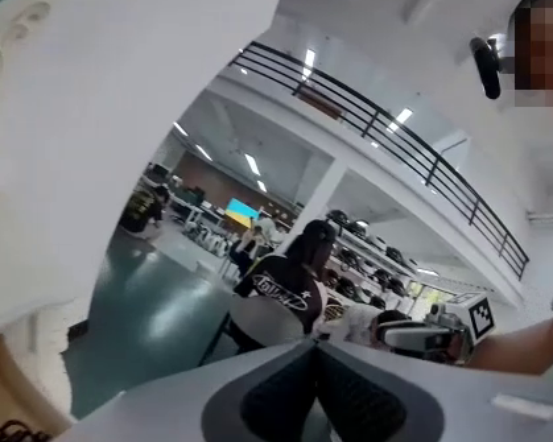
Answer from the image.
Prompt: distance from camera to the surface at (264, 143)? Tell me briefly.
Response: In this image, the depth of the surface at (264, 143) is roughly 168 in.

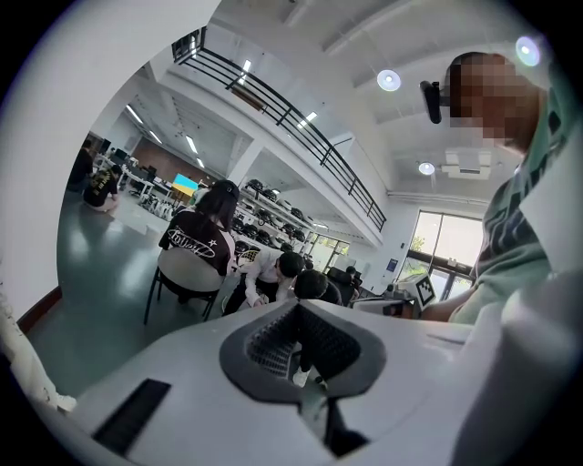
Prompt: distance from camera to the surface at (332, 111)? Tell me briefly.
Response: In this image, the depth of the surface at (332, 111) is roughly 138 in.

